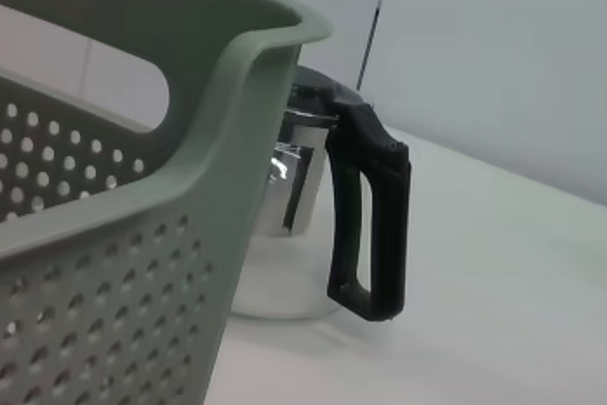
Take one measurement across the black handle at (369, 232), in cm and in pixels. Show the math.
Actual span ≈ 10.8 cm
Edges: (367, 104), (371, 320)
Apparent span = √((371 - 367)² + (320 - 104)²) = 216 px
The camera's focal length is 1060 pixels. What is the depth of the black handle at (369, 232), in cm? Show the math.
Distance from the camera = focal length × actual span / apparent span = 1060 × 10.8 / 216 = 53.0 cm
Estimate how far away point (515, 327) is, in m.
0.613
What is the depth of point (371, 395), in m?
0.499
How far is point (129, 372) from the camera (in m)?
0.287
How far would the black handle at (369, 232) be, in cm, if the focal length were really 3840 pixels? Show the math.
Distance from the camera = focal length × actual span / apparent span = 3840 × 10.8 / 216 = 192.0 cm
